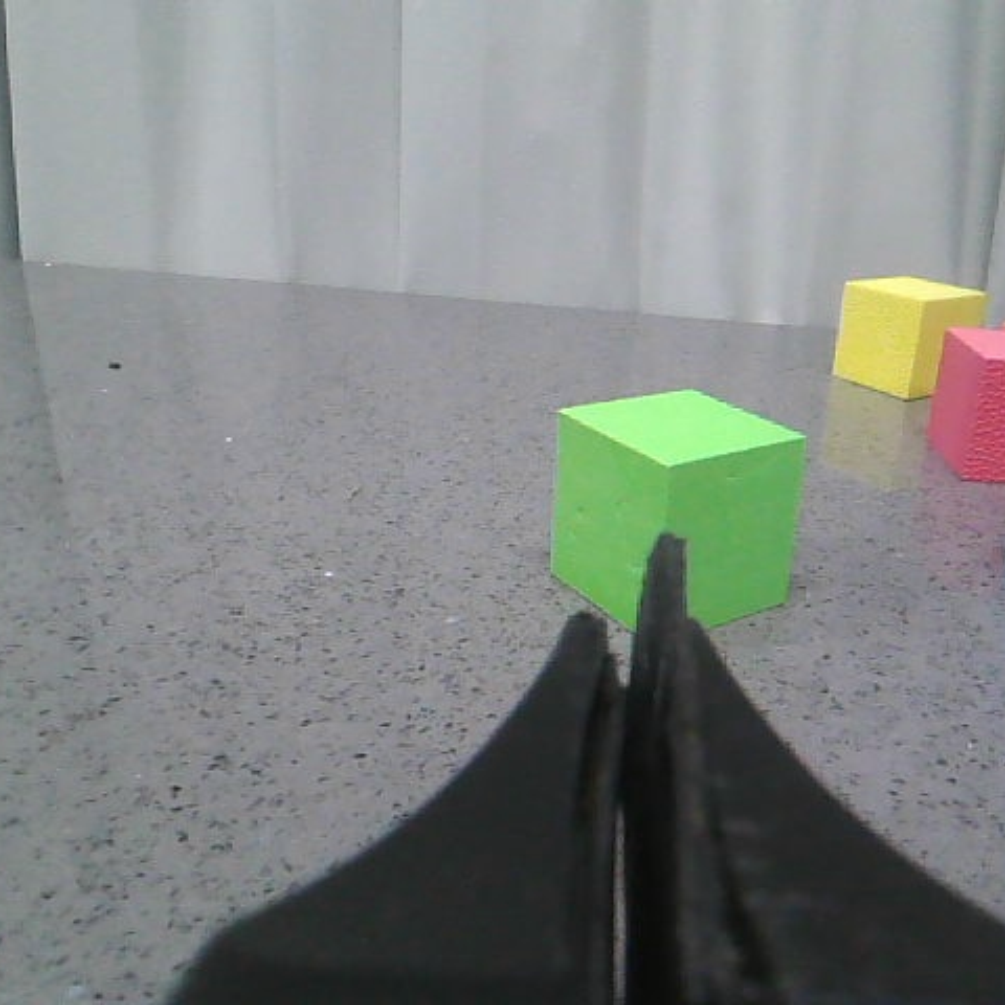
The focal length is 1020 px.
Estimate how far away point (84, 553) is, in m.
0.352
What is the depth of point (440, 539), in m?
0.384
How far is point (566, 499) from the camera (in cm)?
34.7
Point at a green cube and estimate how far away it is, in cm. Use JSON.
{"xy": [679, 505], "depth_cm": 30.8}
